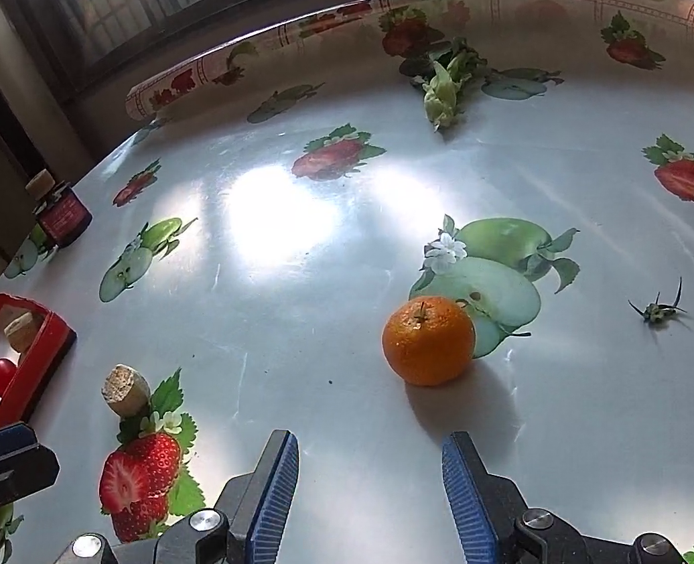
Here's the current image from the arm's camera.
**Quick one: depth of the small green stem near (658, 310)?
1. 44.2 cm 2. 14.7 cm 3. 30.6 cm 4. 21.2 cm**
2. 14.7 cm

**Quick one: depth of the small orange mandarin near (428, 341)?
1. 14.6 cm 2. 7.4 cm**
1. 14.6 cm

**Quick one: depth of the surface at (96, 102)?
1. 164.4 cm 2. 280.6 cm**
1. 164.4 cm

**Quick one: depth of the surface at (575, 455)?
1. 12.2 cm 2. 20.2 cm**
1. 12.2 cm

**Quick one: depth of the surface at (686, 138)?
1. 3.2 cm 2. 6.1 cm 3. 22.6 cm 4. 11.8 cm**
3. 22.6 cm

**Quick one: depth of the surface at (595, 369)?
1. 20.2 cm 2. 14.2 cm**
2. 14.2 cm

